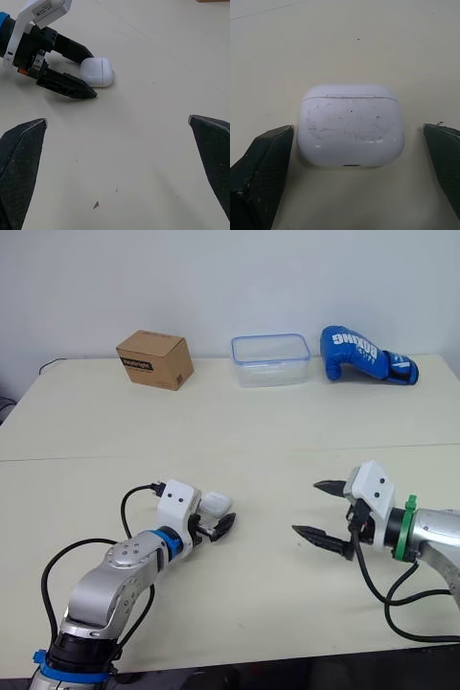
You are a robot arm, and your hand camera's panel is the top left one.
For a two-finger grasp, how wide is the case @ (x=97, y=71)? About 1.8 inches.
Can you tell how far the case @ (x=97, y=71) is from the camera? About 11.0 inches.
